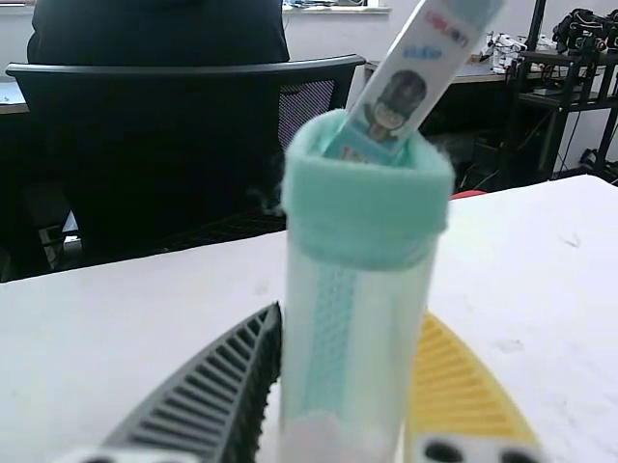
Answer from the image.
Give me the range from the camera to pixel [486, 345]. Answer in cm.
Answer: 36.7 centimetres.
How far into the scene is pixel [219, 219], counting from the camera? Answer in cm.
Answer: 75.2 centimetres.
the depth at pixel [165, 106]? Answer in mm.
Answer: 569 millimetres.
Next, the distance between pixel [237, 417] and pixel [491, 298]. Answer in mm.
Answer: 390 millimetres.
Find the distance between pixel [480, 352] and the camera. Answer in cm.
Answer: 36.0 centimetres.
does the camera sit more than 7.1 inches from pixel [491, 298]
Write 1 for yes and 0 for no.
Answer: 1
